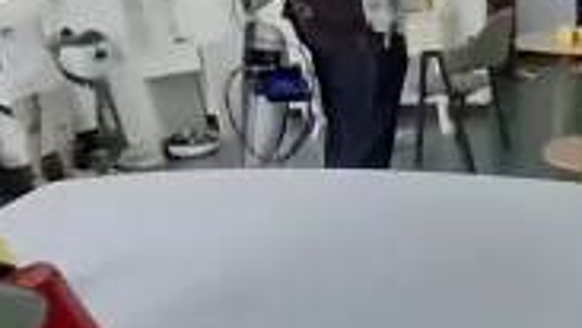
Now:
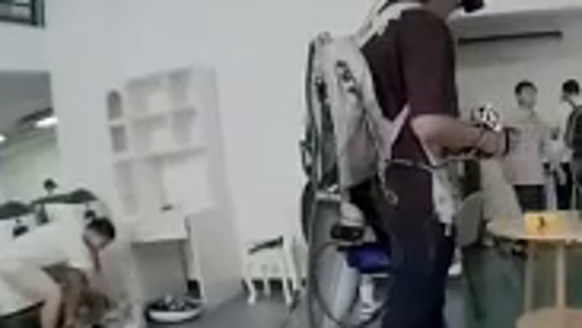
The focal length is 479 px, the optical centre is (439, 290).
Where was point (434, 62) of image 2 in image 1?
moved
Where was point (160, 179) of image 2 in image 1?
[170, 11]
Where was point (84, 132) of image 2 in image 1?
out of view
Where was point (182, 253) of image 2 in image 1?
[198, 85]
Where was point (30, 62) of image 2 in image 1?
out of view
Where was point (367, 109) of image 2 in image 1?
moved
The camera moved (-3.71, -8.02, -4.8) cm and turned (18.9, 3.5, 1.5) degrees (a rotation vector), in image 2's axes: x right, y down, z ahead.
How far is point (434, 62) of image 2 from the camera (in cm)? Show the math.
Match in image 1: it moved, so can't triangulate
Depth ≈ 122.9 cm
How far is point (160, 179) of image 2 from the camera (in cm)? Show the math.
Match in image 1: (170, 11)
Lens distortion: too large to triangulate
Depth ≈ 368.9 cm
